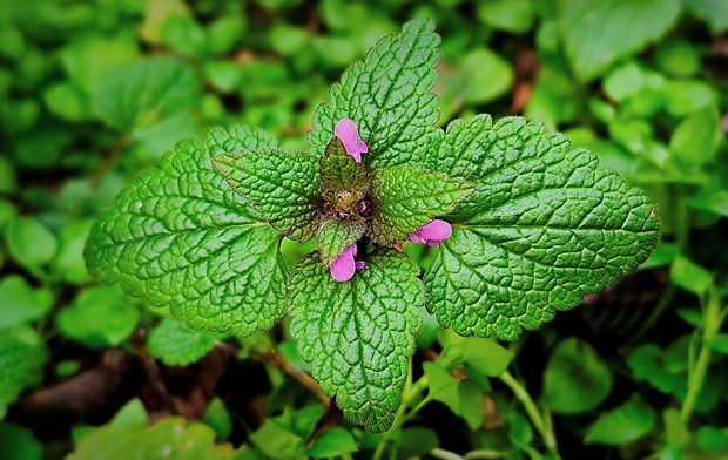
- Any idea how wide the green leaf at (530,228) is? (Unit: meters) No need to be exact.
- 0.02 meters
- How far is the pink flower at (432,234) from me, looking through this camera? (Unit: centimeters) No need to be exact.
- 11 centimeters
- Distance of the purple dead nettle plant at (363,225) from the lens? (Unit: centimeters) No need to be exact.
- 11 centimeters
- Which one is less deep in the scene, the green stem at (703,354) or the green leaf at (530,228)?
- the green leaf
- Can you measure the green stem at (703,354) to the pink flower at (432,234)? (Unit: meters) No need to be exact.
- 0.04 meters
